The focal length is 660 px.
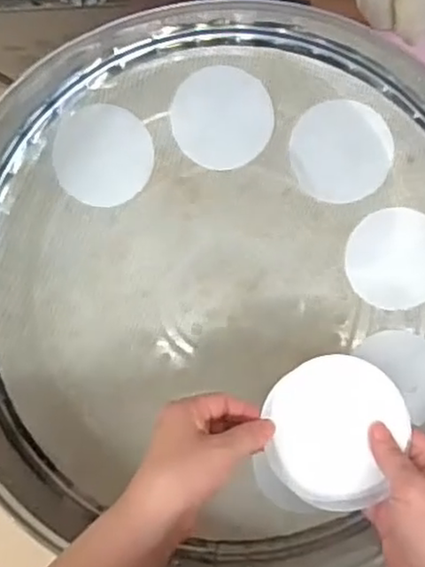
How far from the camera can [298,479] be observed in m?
0.485

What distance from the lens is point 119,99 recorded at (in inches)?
25.04

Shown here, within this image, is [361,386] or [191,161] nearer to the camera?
[361,386]

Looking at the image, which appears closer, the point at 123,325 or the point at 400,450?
the point at 400,450

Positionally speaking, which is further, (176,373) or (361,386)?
(176,373)

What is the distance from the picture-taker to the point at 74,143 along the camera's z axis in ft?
2.104

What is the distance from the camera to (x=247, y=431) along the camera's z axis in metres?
0.477

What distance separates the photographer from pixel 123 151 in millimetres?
640

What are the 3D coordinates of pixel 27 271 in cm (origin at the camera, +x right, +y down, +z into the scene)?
(-18.1, -1.2, 65.4)

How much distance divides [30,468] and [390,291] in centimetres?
39.5

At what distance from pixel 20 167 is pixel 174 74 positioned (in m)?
0.175

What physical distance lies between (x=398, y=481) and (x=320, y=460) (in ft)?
0.209

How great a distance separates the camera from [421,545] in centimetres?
41.0

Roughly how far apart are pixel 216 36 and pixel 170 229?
18.7cm

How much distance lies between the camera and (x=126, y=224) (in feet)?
2.114

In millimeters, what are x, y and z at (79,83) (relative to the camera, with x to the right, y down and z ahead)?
(-128, -192, 637)

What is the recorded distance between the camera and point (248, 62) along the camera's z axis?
2.034 feet

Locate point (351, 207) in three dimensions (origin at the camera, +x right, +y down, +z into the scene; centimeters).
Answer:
(13.3, -7.2, 62.8)

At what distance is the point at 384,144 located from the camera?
0.620 metres

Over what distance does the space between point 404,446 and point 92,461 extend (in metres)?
0.320

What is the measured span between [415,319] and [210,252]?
0.211m
